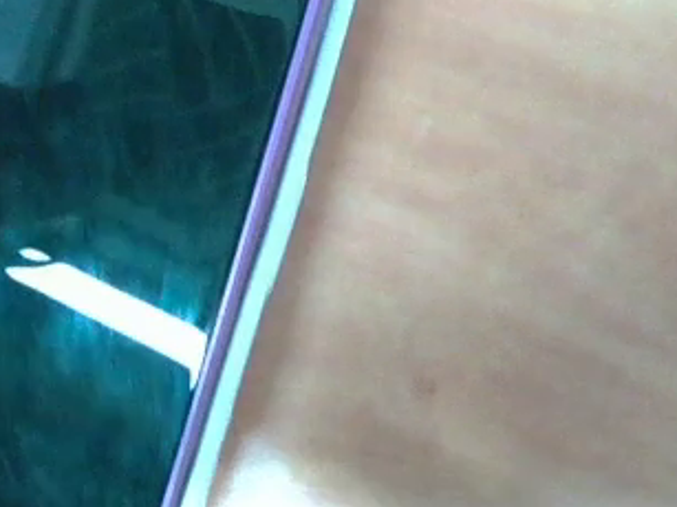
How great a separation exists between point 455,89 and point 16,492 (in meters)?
0.087

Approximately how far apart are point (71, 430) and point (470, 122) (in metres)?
0.072

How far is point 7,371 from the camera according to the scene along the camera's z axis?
4.83 inches

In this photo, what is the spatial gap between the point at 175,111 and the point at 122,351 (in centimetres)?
3.5

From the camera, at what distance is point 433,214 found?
4.91 inches

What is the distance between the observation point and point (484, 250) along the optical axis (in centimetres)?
12.4

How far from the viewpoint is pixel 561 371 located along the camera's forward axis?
125mm

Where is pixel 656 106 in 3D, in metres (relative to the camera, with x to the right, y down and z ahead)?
(0.040, -0.019, 0.120)

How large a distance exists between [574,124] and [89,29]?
66 millimetres

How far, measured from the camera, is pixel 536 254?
12.4 cm

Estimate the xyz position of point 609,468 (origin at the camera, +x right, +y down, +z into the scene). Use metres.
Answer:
(0.037, 0.030, 0.126)

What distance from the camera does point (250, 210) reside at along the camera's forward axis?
0.385 feet

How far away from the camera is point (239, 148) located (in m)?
0.116

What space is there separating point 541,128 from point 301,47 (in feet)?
0.112

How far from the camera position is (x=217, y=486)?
0.132 metres

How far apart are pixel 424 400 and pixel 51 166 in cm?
6.3

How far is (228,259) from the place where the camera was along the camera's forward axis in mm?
118

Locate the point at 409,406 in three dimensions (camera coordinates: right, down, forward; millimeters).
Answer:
(10, 22, 128)
